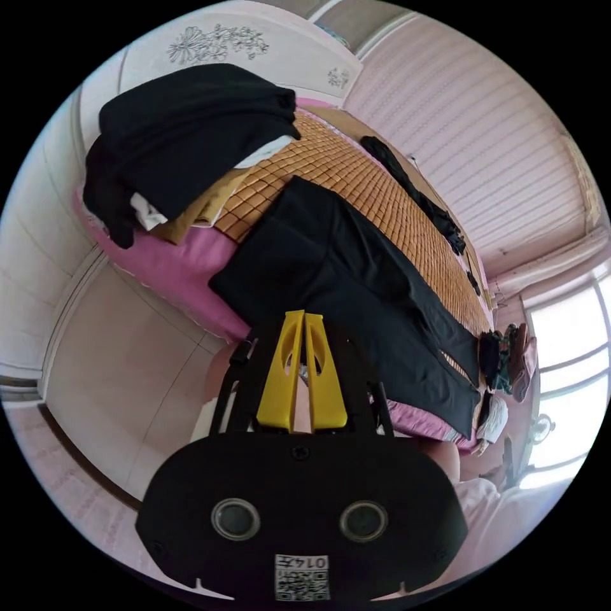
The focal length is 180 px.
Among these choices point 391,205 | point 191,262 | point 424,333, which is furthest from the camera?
point 391,205

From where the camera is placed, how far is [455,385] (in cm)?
56.9

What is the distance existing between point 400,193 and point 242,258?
1.00 m

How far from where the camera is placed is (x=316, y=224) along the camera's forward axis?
403 millimetres

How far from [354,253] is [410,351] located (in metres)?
0.31

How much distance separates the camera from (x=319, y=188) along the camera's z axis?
44.1 cm

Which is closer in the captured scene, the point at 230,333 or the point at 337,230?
the point at 230,333

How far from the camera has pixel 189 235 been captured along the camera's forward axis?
0.28 m

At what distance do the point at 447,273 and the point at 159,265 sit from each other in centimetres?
120.4

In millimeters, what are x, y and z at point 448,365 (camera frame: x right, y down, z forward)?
(539, 210, 552)

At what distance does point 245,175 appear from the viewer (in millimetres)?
339

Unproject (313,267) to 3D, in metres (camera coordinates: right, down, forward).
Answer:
(0.008, -0.090, 0.364)

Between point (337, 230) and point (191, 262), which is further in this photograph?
point (337, 230)

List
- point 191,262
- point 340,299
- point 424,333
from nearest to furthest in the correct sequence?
point 191,262, point 340,299, point 424,333

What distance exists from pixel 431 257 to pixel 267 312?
2.793 feet

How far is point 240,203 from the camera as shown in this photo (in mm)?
337

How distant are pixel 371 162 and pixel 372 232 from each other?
2.390 ft

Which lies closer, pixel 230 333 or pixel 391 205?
pixel 230 333

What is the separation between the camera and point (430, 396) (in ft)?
1.51

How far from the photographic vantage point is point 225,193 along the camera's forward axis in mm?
295

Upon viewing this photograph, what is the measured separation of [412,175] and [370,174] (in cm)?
96.6

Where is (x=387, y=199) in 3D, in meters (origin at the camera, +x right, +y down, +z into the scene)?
(0.356, -0.511, 0.681)

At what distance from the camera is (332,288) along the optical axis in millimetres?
378
